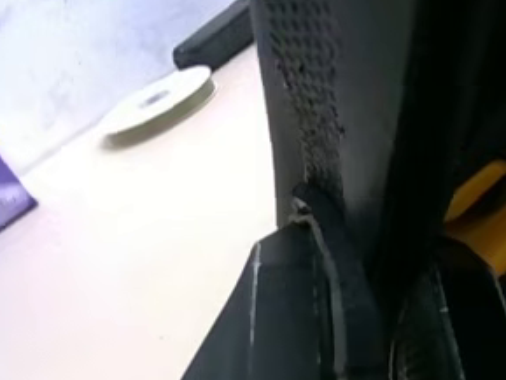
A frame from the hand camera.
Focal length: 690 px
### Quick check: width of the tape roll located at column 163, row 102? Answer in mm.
37

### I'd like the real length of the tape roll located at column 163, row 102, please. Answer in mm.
103

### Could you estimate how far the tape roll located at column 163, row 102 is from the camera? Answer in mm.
575

